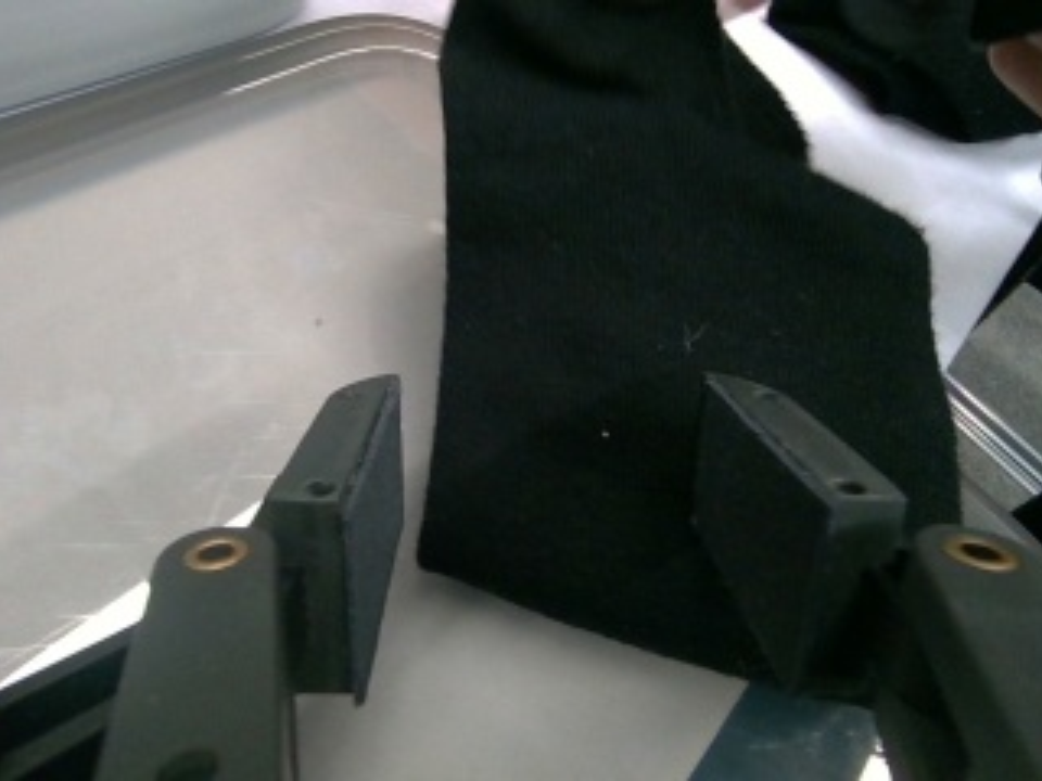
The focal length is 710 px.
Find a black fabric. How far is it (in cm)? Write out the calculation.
Pixel: (659, 255)
Endpoints: (446, 325), (931, 345)
Apparent size = sqrt((931 - 446)^2 + (345 - 325)^2) = 485 px
Physical size ≈ 8.4 cm
Depth = focal length * physical size / apparent size = 710 * 8.4 / 485 = 12.3 cm
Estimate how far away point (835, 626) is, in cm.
7.1
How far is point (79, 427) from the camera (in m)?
0.12
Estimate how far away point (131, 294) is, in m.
0.13
